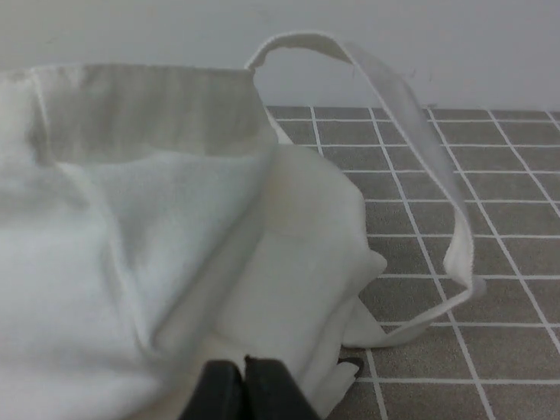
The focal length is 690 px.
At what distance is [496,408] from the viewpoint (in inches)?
13.90

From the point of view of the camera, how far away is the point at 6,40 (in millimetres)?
557

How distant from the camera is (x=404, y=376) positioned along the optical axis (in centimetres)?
36.4

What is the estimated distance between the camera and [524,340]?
395 millimetres

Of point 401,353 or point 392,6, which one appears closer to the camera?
point 401,353

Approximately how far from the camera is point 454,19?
58.1 centimetres

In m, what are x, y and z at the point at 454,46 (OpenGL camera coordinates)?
(0.143, 0.135, -0.598)

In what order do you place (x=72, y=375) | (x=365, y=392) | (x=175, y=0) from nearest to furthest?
(x=72, y=375) → (x=365, y=392) → (x=175, y=0)

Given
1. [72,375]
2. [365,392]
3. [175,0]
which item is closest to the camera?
[72,375]

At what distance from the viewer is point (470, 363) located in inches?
14.84

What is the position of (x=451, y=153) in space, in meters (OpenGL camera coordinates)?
(0.135, 0.045, -0.569)

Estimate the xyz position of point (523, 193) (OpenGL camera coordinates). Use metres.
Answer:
(0.176, 0.012, -0.527)

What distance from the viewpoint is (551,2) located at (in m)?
0.576

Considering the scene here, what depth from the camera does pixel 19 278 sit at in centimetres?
21.3

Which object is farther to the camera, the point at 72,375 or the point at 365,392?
the point at 365,392

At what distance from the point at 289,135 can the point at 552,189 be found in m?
0.199

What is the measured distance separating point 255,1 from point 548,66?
25.6cm

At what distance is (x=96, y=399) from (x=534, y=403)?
237 millimetres

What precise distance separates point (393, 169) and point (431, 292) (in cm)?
14.1

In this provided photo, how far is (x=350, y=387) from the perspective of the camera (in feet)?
1.151

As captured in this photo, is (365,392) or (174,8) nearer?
(365,392)

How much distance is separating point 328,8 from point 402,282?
0.249 metres

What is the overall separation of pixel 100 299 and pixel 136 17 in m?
0.398
